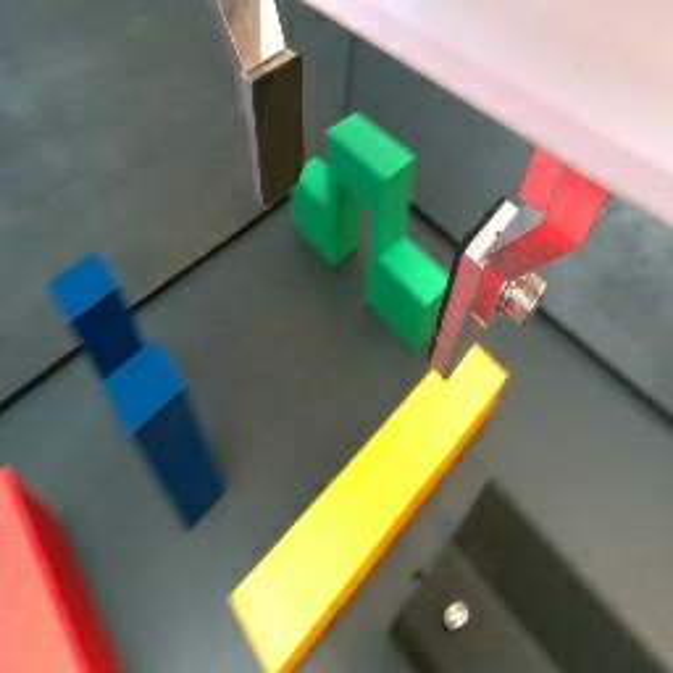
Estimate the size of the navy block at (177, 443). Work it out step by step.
True span: about 9.7 cm
Endpoints: (129, 362), (213, 502)
Span in the image = sqrt((213 - 129)^2 + (502 - 362)^2) = 163 px
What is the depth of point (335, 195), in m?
0.333
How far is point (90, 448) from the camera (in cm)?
29.3
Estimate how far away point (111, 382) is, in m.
0.201
